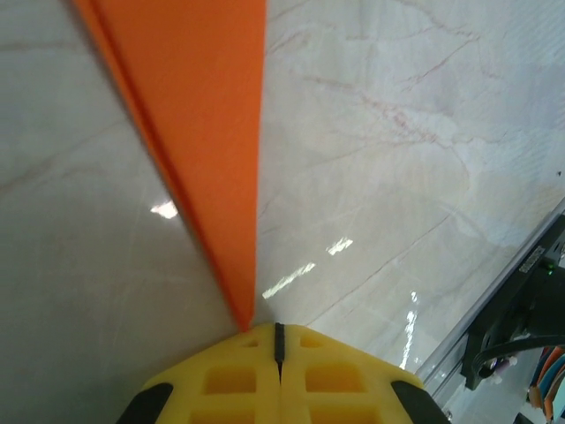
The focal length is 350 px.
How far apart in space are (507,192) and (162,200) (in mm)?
204

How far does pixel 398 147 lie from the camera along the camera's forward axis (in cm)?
10.7

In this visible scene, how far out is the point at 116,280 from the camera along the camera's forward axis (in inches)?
2.36

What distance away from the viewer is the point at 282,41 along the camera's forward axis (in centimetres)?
6.7

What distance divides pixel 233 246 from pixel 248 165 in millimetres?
17

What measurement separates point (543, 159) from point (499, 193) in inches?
2.90

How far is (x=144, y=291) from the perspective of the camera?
0.211 feet

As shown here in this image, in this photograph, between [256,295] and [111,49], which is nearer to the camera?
[111,49]

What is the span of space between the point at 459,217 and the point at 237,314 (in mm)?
124

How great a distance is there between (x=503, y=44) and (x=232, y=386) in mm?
153

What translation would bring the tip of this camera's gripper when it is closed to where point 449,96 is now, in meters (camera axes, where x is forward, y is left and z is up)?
(0.025, -0.058, 0.075)

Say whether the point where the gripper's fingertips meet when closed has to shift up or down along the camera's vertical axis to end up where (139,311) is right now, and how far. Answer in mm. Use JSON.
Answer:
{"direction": "up", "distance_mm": 17}

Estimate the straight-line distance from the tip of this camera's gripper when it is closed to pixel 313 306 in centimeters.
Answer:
1.6

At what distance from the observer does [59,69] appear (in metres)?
0.046

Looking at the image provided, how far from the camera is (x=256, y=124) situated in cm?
6.8

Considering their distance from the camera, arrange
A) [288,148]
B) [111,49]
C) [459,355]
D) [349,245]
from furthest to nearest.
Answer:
1. [459,355]
2. [349,245]
3. [288,148]
4. [111,49]

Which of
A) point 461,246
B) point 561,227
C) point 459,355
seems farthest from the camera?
point 561,227

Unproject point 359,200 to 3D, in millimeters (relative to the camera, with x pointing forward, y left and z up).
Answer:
(102, -24, 4)

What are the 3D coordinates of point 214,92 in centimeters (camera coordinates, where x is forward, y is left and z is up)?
(6.1, 1.1, 2.1)

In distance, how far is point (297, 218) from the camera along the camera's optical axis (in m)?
0.086

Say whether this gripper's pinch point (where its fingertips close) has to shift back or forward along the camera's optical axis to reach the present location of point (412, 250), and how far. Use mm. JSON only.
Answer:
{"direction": "forward", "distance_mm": 43}

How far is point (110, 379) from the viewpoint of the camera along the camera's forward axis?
0.065 meters

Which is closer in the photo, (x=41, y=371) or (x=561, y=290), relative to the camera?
(x=41, y=371)

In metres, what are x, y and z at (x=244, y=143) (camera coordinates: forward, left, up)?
(0.068, 0.006, 0.014)

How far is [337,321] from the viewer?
0.377 ft

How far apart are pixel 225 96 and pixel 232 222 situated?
0.081ft

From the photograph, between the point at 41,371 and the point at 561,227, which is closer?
the point at 41,371
